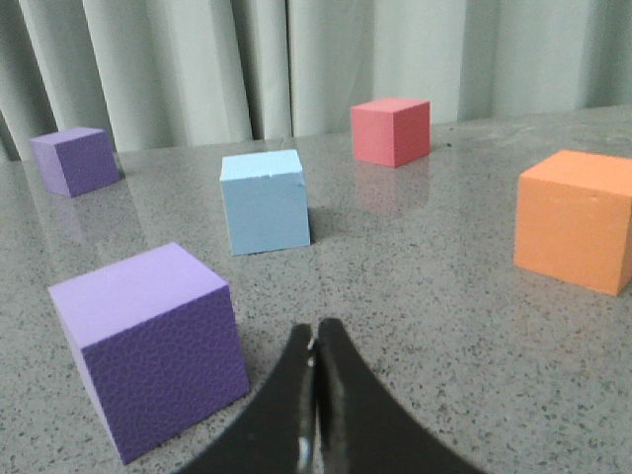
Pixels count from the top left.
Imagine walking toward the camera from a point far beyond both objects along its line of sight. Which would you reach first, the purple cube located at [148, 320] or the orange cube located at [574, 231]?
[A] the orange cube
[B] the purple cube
[A] the orange cube
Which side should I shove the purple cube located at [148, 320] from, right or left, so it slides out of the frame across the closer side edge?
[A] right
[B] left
[A] right
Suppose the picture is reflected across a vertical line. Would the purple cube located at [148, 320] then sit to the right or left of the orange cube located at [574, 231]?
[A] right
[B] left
[A] right
